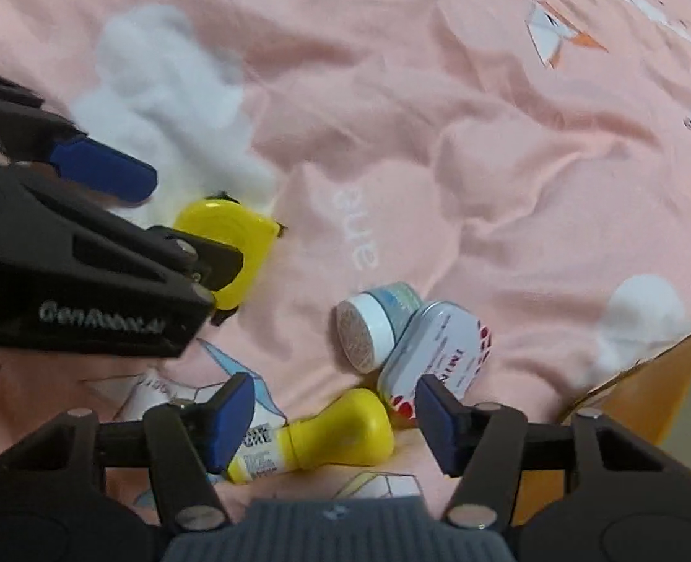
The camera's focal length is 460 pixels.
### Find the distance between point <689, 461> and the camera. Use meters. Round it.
0.20 meters

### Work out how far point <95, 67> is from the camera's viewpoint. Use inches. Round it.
7 inches

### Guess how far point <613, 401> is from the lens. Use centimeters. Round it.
20 centimeters

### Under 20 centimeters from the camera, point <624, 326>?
no

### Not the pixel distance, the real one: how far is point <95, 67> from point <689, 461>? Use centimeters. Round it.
37 centimeters

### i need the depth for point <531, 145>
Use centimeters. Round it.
30 centimeters

